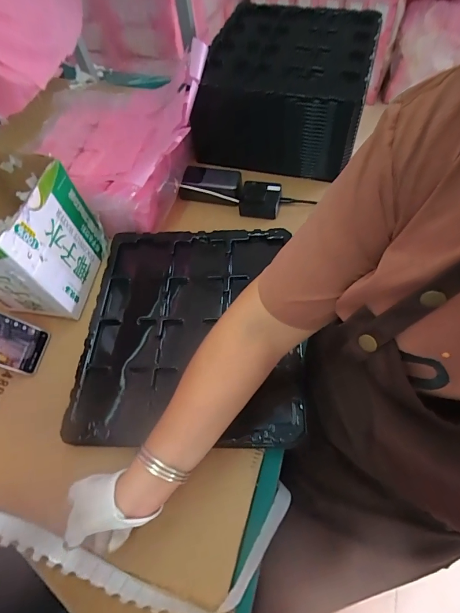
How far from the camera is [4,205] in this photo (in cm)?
61.9

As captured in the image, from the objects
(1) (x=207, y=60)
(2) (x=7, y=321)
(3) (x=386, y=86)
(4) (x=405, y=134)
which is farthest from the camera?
(3) (x=386, y=86)

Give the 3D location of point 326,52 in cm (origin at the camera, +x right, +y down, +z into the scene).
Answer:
(20.3, -53.4, 71.8)

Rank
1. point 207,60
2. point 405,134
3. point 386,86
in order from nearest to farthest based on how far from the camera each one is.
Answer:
1. point 405,134
2. point 207,60
3. point 386,86

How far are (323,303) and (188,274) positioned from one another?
0.366 m

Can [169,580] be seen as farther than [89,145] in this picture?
No

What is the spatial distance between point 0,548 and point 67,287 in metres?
0.360

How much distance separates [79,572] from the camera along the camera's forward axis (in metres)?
0.437

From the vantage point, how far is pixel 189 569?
43.6 centimetres

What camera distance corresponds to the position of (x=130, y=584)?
431mm

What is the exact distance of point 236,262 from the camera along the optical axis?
676 millimetres

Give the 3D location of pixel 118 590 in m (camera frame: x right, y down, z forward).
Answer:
(-0.131, 0.336, 0.425)

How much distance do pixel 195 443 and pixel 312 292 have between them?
0.672 ft

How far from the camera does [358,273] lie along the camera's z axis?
0.301 meters

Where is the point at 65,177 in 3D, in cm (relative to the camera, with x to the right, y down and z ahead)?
(-26.2, -20.7, 56.6)

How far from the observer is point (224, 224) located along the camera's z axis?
72.7 centimetres

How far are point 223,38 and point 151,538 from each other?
0.954 m

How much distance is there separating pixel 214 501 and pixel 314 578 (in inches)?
6.26

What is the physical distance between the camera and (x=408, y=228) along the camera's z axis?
24.3cm

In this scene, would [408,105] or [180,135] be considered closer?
[408,105]

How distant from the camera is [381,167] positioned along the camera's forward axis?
0.799ft

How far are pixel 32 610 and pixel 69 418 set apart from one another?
0.680 ft
